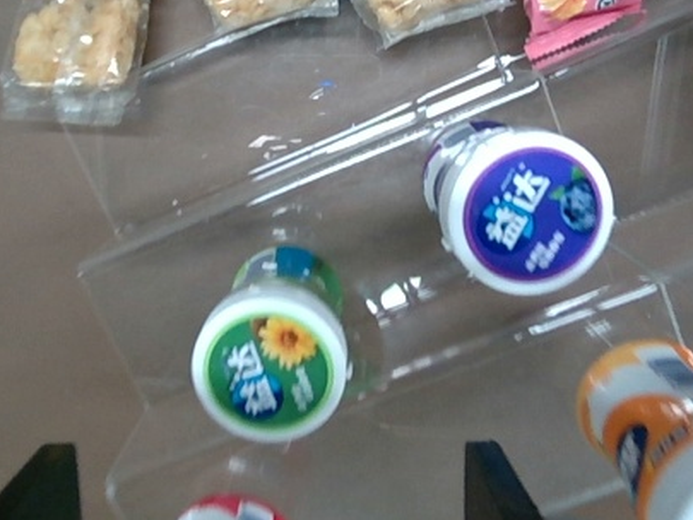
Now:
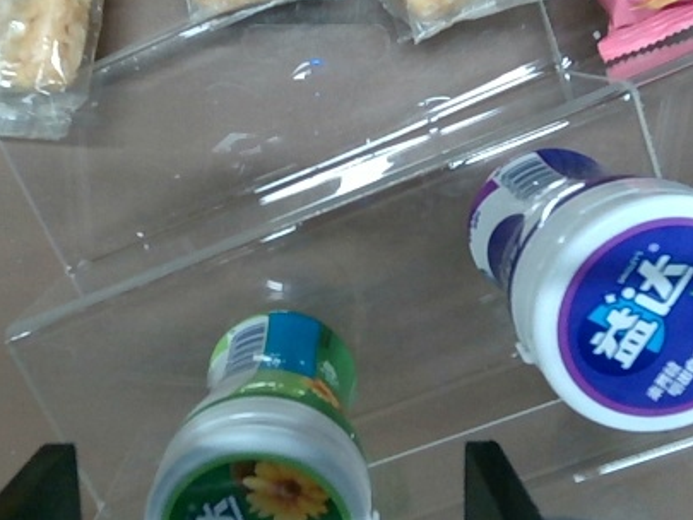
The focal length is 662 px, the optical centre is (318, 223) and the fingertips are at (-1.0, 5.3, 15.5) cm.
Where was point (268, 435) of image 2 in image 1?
[274, 302]
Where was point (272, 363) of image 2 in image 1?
[278, 270]
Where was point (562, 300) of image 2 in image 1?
[464, 203]
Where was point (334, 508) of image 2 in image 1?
[320, 351]
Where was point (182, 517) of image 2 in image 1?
[217, 359]
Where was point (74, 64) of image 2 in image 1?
[126, 68]
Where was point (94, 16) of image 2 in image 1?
[141, 32]
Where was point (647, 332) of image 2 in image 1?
[522, 224]
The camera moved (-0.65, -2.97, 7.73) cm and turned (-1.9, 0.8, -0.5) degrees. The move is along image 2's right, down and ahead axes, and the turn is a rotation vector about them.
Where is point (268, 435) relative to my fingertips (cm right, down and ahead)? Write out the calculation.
Match in image 1: (274, 302)
Lens distortion: small
With the camera's turn undone = (274, 302) rotated by (1.9, -0.8, 0.5) degrees = (264, 279)
Disparity in y = 279 − 435 = -156 px
Pixels from centre = 279 − 223 = 56 px
Depth = (focal length × move down − pixels from centre × move ahead) / disparity = (662 × (-2.97) − 56 × 7.73) / (-156) = (-1966.14 − 432.88) / (-156) = -2399.02 / (-156) = 15.4 cm
Right of the camera = (x − centre x) × depth / focal length = (268 − 318) × 15.4 / 662 = -1.2 cm
Down from the camera = (y − centre y) × depth / focal length = (435 − 223) × 15.4 / 662 = 4.9 cm
Offset = (right, down, depth) − fingertips = (-1.2, 4.9, 15.4) − (-1.0, 5.3, 15.5) = (-0.2, -0.4, -0.1) cm
Would closing now pinch that exact spot? yes
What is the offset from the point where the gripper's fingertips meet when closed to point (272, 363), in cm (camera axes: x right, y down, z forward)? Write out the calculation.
Match in image 1: (278, 270)
Lens distortion: small
With the camera's turn undone = (278, 270) rotated by (1.9, -0.8, 0.5) degrees = (268, 248)
Disparity in y = 248 − 363 = -115 px
Pixels from centre = 248 − 223 = 25 px
Depth = (focal length × move down − pixels from centre × move ahead) / disparity = (662 × (-2.97) − 25 × 7.73) / (-115) = (-1966.14 − 193.25) / (-115) = -2159.39 / (-115) = 18.8 cm
Right of the camera = (x − centre x) × depth / focal length = (272 − 318) × 18.8 / 662 = -1.3 cm
Down from the camera = (y − centre y) × depth / focal length = (363 − 223) × 18.8 / 662 = 4.0 cm
Offset = (right, down, depth) − fingertips = (-1.3, 4.0, 18.8) − (-1.0, 5.3, 15.5) = (-0.3, -1.3, 3.3) cm
Would closing now pinch that exact spot? no
